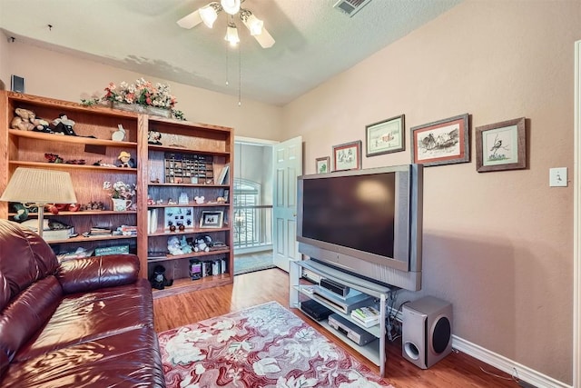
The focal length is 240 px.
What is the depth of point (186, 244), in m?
3.160
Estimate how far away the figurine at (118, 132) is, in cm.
269.9
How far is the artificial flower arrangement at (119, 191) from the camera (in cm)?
281.4
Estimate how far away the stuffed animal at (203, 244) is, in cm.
324.6
